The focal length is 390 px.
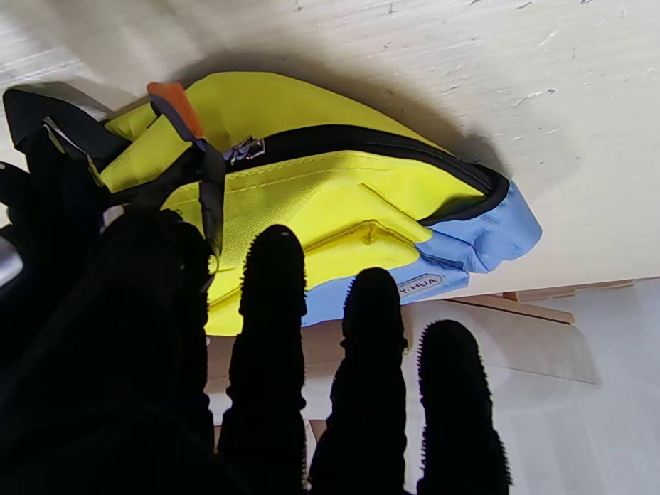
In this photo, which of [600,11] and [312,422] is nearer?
[600,11]

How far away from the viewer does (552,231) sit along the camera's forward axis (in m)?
0.436

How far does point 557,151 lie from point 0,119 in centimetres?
38.0

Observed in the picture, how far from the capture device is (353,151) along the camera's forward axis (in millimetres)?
190

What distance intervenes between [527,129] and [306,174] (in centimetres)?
17.8

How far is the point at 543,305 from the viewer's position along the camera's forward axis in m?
0.687

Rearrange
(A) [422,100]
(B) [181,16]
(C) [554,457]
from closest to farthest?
1. (B) [181,16]
2. (A) [422,100]
3. (C) [554,457]

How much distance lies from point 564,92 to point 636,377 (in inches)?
21.91

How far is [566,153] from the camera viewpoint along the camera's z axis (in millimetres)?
314

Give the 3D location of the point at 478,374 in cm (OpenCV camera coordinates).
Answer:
(4.7, 4.2, 13.4)

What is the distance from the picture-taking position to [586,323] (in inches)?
26.34

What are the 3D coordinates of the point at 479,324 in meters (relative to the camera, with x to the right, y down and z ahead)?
(0.236, 0.125, 0.667)

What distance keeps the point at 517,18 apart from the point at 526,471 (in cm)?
58.8

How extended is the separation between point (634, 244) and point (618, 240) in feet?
0.104

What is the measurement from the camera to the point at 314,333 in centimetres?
67.5

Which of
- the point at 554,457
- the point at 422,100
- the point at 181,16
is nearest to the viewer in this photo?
the point at 181,16

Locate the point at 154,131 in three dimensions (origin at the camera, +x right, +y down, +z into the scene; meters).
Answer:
(-0.097, -0.065, 0.204)

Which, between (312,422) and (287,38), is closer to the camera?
(287,38)

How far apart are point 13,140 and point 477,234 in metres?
0.322

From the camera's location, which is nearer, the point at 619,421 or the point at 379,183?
the point at 379,183

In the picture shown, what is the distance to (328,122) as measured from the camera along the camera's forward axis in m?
0.197

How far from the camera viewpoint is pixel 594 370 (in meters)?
0.636

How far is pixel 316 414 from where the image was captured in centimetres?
62.2
